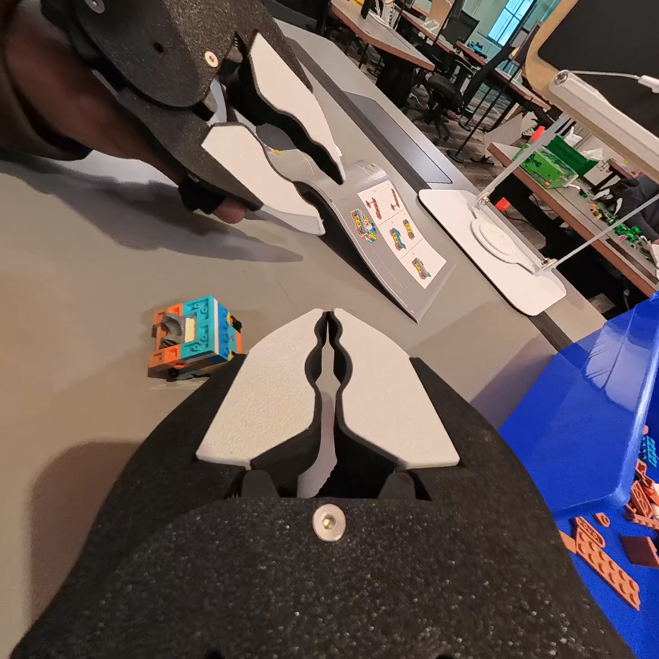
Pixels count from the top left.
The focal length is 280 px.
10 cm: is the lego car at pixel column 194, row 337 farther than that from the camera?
Yes.
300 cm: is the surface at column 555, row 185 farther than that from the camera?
No.
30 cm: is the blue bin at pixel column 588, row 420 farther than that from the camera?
No.
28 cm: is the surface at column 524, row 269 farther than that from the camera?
Yes.
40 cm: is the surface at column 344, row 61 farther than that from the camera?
Yes.
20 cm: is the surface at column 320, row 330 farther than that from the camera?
No.
